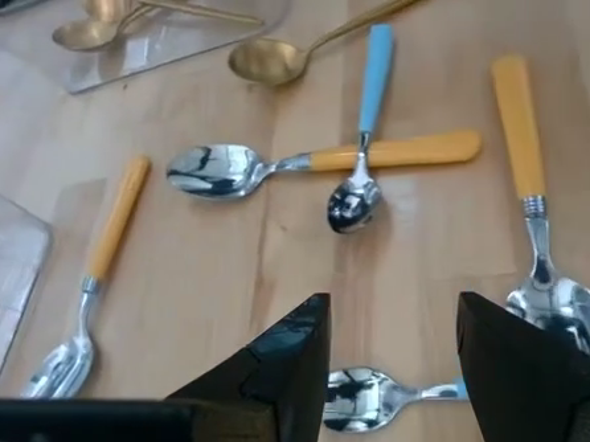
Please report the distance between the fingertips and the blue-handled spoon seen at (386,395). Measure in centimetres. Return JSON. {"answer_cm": 9.8}
